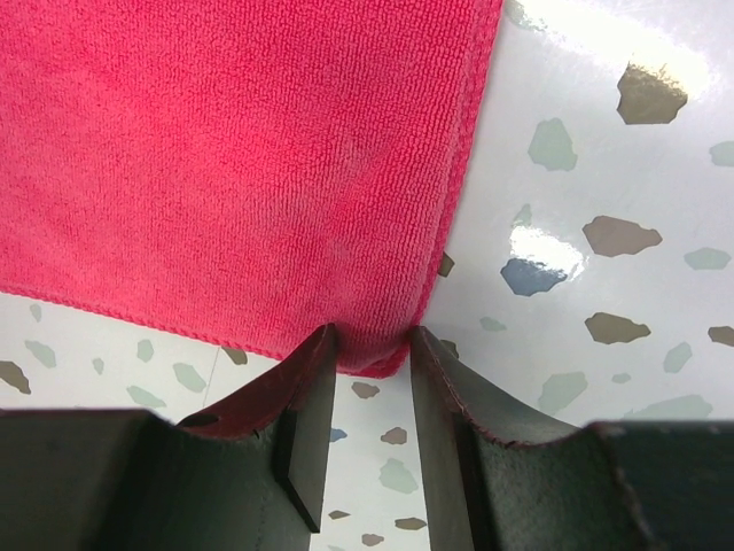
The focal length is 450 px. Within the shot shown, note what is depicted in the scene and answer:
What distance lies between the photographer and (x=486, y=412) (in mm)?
79

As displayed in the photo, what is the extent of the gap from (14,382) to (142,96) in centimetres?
15.3

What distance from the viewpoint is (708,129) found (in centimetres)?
11.2

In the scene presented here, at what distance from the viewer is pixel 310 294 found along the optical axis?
14.8 cm

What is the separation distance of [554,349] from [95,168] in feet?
0.519

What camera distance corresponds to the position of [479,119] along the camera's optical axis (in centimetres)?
12.0

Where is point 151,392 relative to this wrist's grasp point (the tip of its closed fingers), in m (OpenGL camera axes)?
(-0.092, -0.028, -0.038)

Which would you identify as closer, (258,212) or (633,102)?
(633,102)

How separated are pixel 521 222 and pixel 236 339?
10.4 cm

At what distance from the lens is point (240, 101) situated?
4.95 inches

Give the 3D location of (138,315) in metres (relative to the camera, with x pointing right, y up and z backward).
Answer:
(-0.087, -0.012, -0.164)

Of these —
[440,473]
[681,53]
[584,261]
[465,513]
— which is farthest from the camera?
[584,261]

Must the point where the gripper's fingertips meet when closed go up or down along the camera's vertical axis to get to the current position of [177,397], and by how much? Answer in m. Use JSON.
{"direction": "down", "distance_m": 0.030}

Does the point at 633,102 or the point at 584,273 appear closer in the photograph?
the point at 633,102

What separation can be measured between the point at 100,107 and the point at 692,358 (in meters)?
0.197

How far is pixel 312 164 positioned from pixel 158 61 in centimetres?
5.1

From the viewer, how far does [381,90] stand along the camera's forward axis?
0.119 metres

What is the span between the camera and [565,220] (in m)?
0.129

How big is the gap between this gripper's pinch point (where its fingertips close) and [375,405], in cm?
3.6

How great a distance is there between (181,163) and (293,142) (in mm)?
36

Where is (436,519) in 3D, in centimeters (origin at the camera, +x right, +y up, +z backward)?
(1.2, -4.8, -9.2)

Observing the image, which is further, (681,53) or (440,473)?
(681,53)

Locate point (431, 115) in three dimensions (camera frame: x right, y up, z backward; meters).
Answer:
(0.015, 0.044, -0.118)

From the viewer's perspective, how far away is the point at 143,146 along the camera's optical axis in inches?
5.34

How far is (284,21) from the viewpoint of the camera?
115mm

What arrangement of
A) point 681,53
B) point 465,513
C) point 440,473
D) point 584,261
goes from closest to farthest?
point 465,513 < point 440,473 < point 681,53 < point 584,261

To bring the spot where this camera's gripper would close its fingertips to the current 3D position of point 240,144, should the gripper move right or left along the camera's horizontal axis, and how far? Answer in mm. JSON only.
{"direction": "left", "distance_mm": 38}
